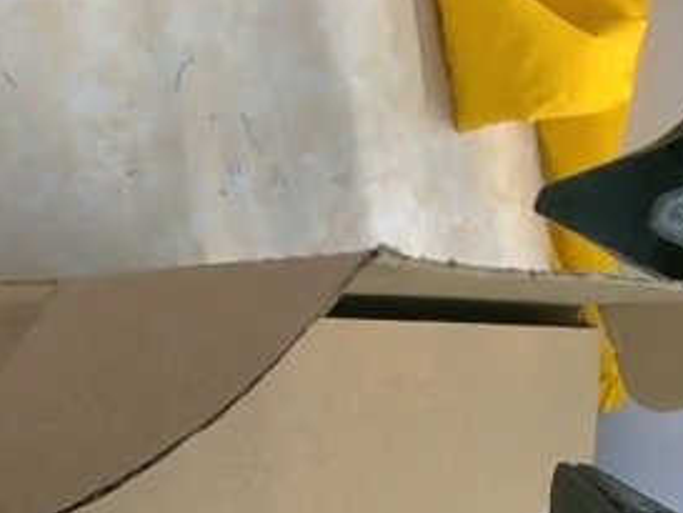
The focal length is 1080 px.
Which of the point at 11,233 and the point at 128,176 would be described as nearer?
the point at 11,233

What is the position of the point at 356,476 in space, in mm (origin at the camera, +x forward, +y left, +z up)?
(242, -3, -50)

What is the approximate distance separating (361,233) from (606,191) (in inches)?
6.10

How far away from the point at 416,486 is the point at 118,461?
14.7cm

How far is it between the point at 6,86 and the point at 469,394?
219 millimetres

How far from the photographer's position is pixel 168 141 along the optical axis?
0.480 meters

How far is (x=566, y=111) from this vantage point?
69.9 centimetres

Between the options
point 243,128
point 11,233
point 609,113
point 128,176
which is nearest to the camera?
point 11,233

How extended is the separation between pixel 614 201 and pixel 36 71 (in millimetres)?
263

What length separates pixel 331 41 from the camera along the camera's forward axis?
0.601 metres

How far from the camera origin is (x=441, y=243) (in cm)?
70.0

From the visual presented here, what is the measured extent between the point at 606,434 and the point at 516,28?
0.420 meters

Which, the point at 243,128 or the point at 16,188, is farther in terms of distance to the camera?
the point at 243,128

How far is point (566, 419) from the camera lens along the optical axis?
35.0 cm

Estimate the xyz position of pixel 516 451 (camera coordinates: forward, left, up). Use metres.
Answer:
(0.317, -0.050, -0.057)

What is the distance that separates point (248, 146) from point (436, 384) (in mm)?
281

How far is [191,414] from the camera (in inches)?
5.24

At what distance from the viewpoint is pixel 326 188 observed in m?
0.589

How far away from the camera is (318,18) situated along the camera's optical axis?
0.592 meters

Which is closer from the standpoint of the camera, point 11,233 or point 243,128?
point 11,233

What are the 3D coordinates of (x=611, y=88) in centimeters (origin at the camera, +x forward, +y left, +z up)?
(70.7, -16.7, 10.3)

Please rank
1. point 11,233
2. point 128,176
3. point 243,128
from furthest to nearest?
point 243,128
point 128,176
point 11,233

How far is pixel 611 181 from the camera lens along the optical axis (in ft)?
1.668
